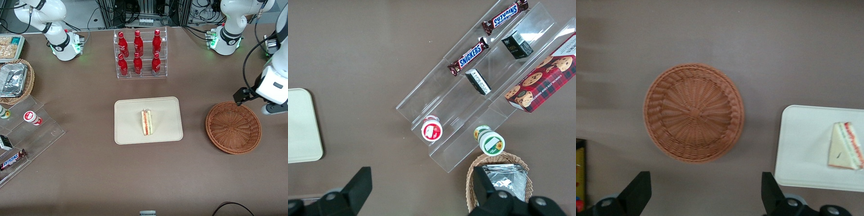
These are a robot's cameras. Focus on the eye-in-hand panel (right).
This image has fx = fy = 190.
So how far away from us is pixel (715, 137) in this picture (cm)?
Depth: 58.9 centimetres.
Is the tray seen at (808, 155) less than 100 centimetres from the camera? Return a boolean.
true
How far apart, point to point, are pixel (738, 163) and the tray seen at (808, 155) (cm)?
Around 22.5 centimetres.
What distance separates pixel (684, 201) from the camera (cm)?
Estimated at 63.9 centimetres.
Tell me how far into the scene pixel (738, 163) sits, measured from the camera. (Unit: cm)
That's 61.1 centimetres.
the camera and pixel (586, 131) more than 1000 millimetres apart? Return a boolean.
false
